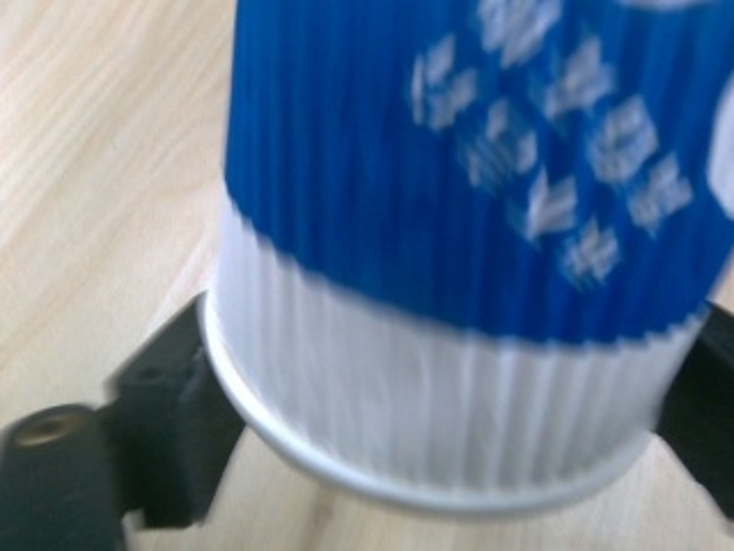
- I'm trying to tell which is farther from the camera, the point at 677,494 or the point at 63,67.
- The point at 63,67.
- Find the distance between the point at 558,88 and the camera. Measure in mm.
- 44mm.
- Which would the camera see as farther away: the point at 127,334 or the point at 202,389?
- The point at 127,334.
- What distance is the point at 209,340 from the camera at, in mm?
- 77mm.
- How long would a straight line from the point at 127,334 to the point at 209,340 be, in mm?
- 115mm.
